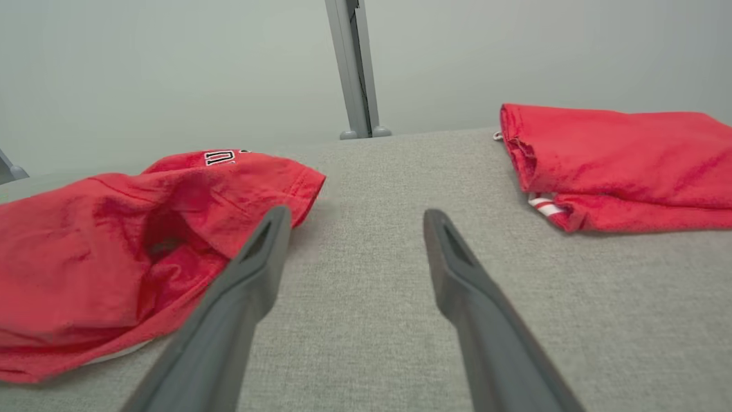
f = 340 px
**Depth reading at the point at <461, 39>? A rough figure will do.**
In camera coordinates, the point at <461, 39> has a depth of 57 cm.

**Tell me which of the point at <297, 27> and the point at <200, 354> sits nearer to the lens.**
Between the point at <297, 27> and the point at <200, 354>, the lens is nearest to the point at <200, 354>.

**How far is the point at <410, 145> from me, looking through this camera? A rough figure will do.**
Measured from the camera, the point at <410, 145> is 39 cm away.

